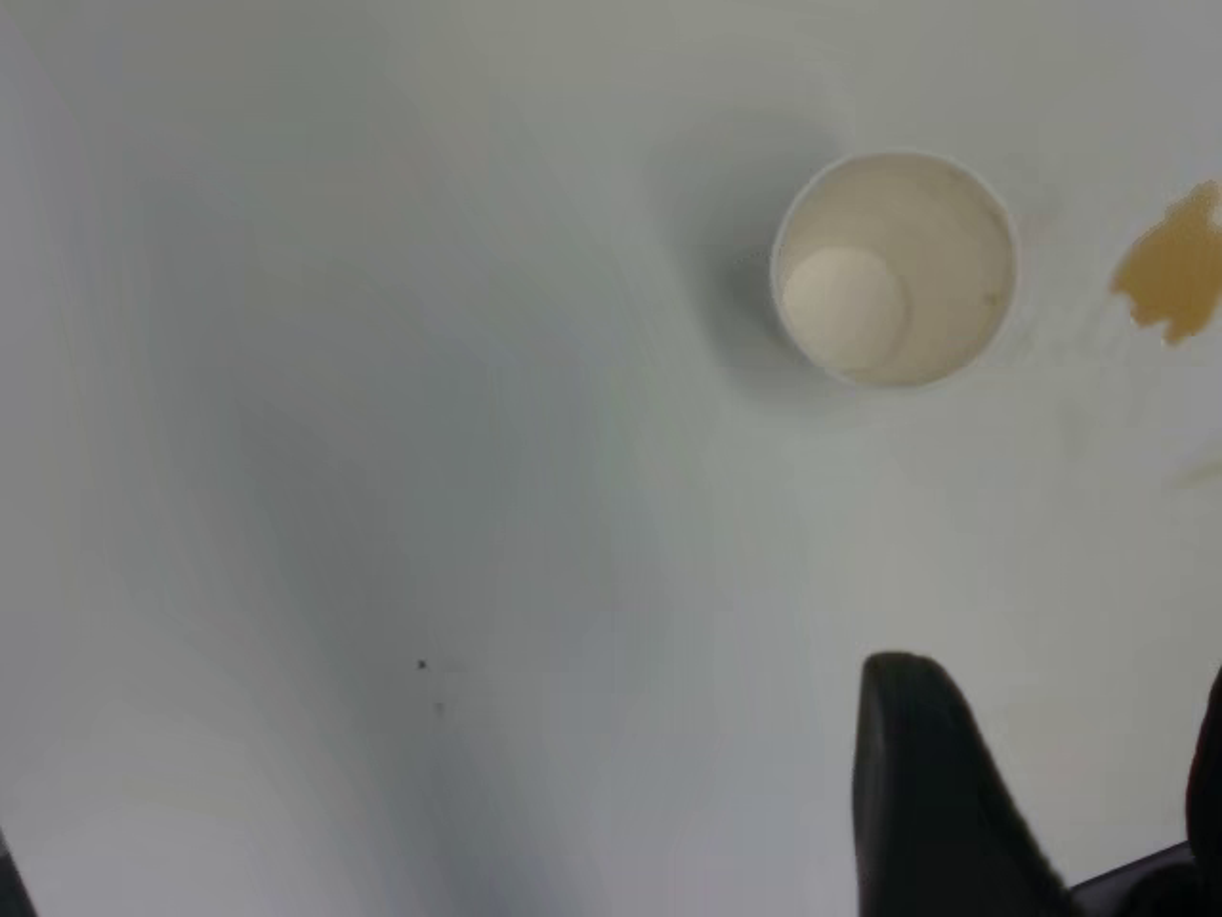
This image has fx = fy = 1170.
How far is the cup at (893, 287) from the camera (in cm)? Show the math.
Physical size: about 10.1 cm
Opposite edges: (893, 153), (893, 384)
Size in pixels = 384 - 153 = 231 px
Depth = focal length * physical size / size in pixels = 1170 * 10.1 / 231 = 51.2 cm
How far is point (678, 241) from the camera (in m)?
0.54
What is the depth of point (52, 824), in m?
0.55
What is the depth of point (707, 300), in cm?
54.4
